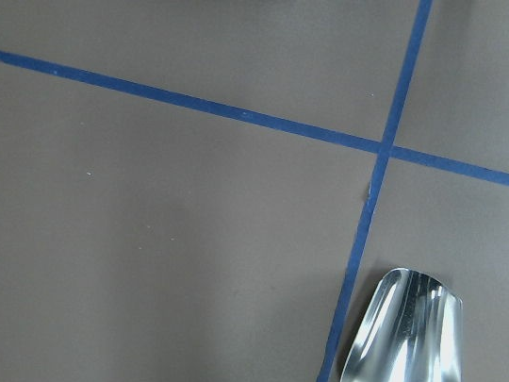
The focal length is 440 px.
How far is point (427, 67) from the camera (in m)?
0.36
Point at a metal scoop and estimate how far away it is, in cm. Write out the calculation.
Position in the image: (401, 377)
Opposite edges: (347, 360), (459, 361)
Apparent span = √((459 - 347)² + (361 - 360)²) = 112 px
Actual span ≈ 9.4 cm
Depth = focal length · actual span / apparent span = 440 · 9.4 / 112 = 36.9 cm
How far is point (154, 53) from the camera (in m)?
0.37
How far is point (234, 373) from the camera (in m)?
0.39
